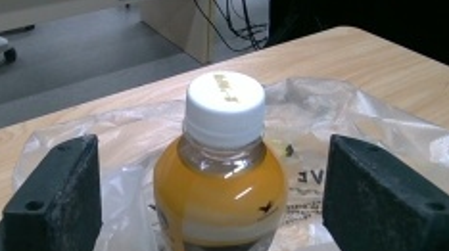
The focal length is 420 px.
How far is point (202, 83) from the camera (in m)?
0.160
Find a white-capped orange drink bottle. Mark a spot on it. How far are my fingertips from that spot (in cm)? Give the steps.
Where the fingertips would meet: at (204, 169), depth ~ 11.4 cm
White-capped orange drink bottle: at (221, 207), depth ~ 16.0 cm
Forward = object depth - fingertip depth = 16.0 - 11.4 = 4.6 cm
Right of the fingertips ~ 1.0 cm
Down from the fingertips ~ 1.8 cm
Straight-line distance = sqrt(forward**2 + right**2 + down**2) = sqrt(4.6**2 + 1.0**2 + 1.8**2) = 5.0 cm
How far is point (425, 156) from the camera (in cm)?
28.3
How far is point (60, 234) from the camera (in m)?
0.073
